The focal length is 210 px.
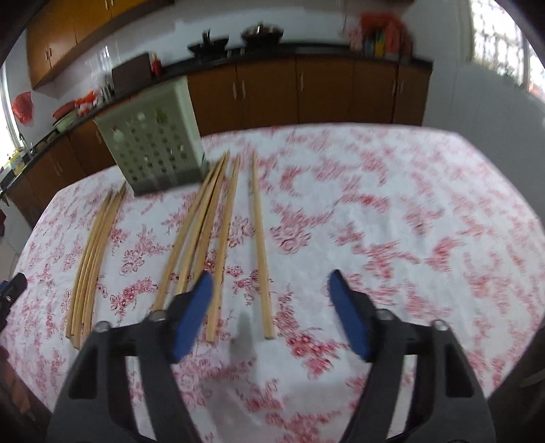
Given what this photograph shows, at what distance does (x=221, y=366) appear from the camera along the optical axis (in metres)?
0.125

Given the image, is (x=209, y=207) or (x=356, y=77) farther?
(x=356, y=77)

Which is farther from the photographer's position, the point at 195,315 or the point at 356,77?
the point at 356,77

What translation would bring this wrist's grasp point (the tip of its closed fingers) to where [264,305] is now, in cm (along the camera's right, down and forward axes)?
(-0.7, 2.8, 2.6)

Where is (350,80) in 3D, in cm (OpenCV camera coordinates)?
(54.4, -98.0, 113.0)

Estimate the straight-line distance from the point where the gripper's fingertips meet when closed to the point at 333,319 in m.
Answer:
0.063

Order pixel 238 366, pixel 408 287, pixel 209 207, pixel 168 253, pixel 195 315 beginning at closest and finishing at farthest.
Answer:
1. pixel 195 315
2. pixel 238 366
3. pixel 408 287
4. pixel 168 253
5. pixel 209 207

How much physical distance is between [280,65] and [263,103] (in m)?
0.294

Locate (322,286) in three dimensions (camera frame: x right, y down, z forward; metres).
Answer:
(0.042, 0.053, 0.166)

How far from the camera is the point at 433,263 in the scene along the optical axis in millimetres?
161

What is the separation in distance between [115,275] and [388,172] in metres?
0.385

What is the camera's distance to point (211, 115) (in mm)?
1235

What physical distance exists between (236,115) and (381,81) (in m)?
1.100

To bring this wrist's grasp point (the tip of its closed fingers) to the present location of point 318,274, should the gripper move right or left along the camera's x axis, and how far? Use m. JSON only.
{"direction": "right", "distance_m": 0.040}

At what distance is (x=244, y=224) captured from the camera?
8.69 inches

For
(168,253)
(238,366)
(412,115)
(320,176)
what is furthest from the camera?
(412,115)

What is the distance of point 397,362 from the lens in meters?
0.048

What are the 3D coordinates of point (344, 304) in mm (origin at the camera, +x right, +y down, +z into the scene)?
(34, 39, 89)

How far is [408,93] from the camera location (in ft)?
3.819

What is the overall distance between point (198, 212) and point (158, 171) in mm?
99

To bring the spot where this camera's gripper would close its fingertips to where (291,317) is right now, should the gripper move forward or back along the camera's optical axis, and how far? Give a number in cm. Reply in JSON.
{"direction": "forward", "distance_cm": 2.1}

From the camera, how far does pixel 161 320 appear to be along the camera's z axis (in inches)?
2.76

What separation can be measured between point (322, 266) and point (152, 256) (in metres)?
0.176

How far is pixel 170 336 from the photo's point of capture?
0.064 meters

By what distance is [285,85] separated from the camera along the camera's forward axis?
114.8 cm

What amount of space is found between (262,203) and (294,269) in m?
0.092

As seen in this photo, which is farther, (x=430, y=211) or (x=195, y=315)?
(x=430, y=211)
